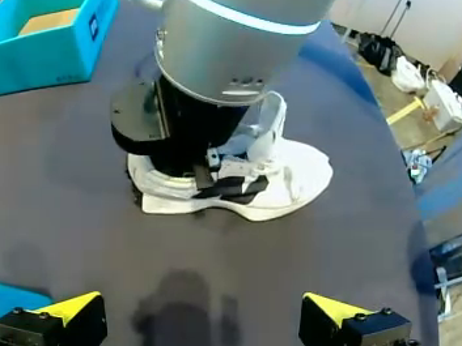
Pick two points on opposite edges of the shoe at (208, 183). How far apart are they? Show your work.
Physical size ≈ 24.1 cm
Opposite edges: (145, 212), (300, 143)
Size in the image = sqrt((300 - 145)^2 + (212 - 143)^2) = 170 px
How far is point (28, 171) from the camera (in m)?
0.40
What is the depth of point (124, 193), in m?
0.40
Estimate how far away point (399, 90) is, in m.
1.82
